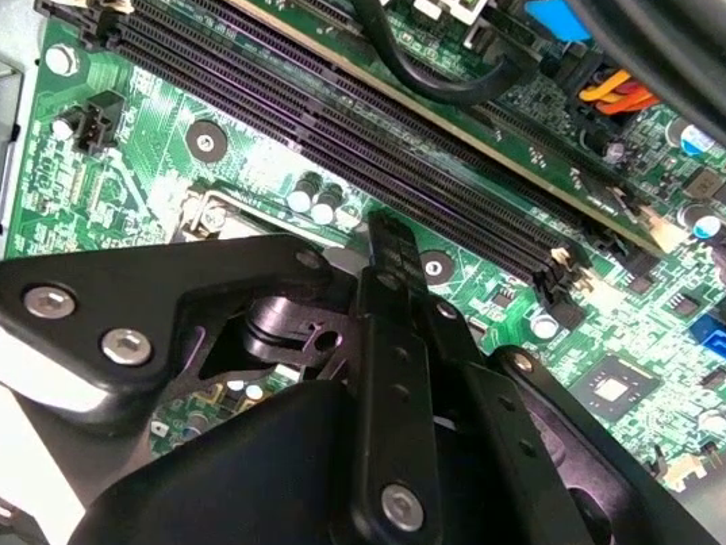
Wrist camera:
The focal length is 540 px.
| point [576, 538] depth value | 71 mm |
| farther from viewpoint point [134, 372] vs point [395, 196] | point [395, 196] |
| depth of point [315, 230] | 159 mm |
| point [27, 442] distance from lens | 65 mm |
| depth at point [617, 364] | 169 mm |
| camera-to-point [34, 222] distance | 170 mm |
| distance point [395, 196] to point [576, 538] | 96 mm |
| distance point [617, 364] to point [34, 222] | 192 mm |
